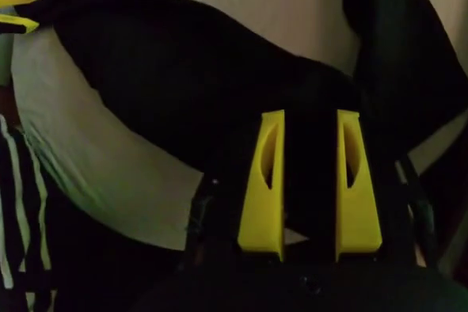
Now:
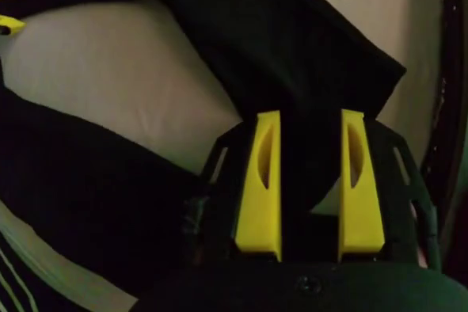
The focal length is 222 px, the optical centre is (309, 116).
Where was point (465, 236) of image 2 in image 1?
out of view
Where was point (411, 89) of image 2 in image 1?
[462, 61]
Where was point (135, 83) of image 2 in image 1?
[239, 1]
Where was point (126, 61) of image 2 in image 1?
out of view
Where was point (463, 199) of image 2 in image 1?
out of view
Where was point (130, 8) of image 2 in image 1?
out of view
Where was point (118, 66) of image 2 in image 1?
out of view
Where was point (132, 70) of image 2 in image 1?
out of view
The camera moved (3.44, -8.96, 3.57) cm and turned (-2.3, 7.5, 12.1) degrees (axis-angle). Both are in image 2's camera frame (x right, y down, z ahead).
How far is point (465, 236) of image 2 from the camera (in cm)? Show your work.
Match in image 1: out of view, so can't triangulate
Depth ~ 16.1 cm
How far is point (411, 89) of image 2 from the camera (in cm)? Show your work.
Match in image 1: (462, 61)
Lens distortion: too large to triangulate
Depth ~ 23.4 cm
